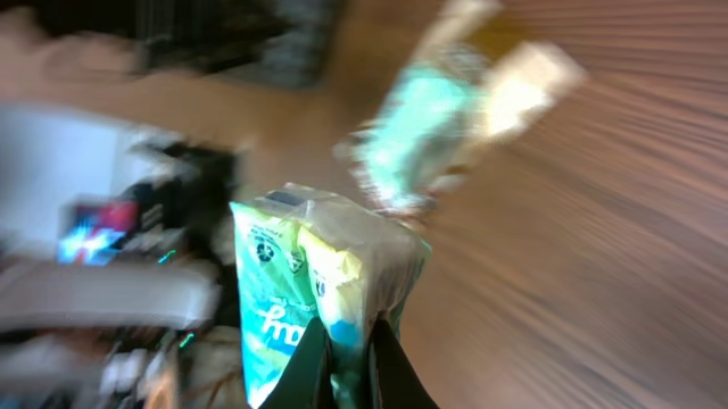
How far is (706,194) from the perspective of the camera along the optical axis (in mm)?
207

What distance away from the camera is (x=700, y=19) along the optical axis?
0.22m

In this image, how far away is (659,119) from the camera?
0.754 ft

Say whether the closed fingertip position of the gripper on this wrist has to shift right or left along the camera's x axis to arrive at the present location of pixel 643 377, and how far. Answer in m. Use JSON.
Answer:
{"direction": "right", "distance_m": 0.170}

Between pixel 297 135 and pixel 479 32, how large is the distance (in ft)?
1.40

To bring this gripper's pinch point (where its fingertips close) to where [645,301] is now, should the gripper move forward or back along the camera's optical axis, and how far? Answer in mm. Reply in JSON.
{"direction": "forward", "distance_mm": 129}

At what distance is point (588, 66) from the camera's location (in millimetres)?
269

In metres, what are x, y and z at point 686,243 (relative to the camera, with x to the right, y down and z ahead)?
(0.189, 0.024, 0.211)

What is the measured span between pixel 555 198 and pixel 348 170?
0.997ft

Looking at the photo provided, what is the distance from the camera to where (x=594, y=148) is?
0.26 meters

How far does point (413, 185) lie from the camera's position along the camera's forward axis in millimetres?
367

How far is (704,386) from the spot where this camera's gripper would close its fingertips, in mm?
222

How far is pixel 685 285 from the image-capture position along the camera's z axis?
20.9 cm

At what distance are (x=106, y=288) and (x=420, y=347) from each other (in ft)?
1.10

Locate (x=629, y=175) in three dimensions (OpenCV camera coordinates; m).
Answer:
(0.176, -0.018, 0.239)

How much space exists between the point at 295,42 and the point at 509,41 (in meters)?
0.36

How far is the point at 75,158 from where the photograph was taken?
2.45 metres

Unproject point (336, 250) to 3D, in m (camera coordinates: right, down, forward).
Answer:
(-0.006, 0.011, 0.083)

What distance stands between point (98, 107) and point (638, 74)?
2.697 feet

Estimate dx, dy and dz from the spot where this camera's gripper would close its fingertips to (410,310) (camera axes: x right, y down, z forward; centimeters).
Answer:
(5.2, 7.9, 29.3)

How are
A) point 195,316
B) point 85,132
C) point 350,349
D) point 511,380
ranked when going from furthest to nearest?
point 85,132 → point 195,316 → point 511,380 → point 350,349

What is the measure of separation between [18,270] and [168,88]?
0.49 meters

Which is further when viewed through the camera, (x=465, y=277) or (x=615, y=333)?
(x=465, y=277)

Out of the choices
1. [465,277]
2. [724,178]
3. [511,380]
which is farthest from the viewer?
[465,277]

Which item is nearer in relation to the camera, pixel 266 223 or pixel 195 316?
pixel 266 223

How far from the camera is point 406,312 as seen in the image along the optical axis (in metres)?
0.39

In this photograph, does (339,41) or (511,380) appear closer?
(511,380)
